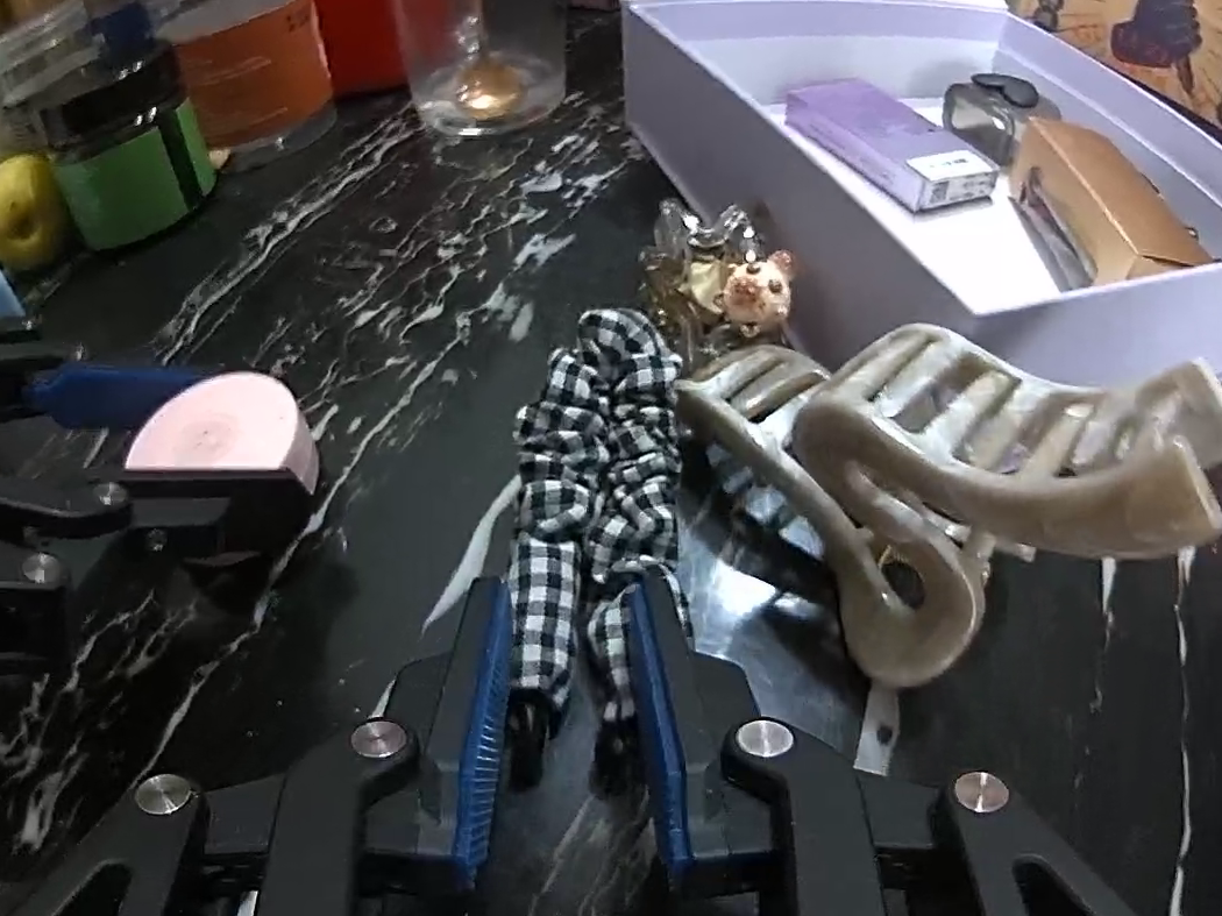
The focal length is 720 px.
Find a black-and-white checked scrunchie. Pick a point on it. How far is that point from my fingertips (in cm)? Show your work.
Where the fingertips would meet: at (575, 608), depth ≈ 12.9 cm
Black-and-white checked scrunchie: at (596, 477), depth ≈ 14.7 cm
Ahead = object depth − fingertip depth = 14.7 − 12.9 = 1.8 cm
Right of the fingertips ≈ 0.4 cm
Down from the fingertips ≈ -2.3 cm
Distance = √(ahead² + right² + down²) = √(1.8² + 0.4² + (-2.3)²) = 2.9 cm
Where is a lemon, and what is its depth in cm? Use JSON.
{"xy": [20, 208], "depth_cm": 24.0}
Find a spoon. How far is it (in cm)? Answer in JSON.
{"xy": [490, 87], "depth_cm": 28.6}
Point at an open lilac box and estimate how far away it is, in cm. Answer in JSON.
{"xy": [1156, 314], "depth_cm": 13.5}
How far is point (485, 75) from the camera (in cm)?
28.2
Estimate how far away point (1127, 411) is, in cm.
8.6
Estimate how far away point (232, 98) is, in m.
0.280
